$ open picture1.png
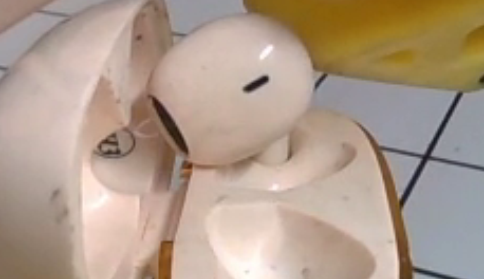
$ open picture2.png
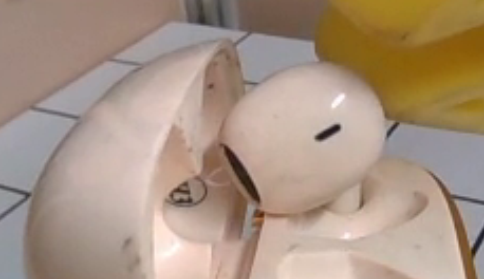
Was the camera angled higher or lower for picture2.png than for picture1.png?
higher

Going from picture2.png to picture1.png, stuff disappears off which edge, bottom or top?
top

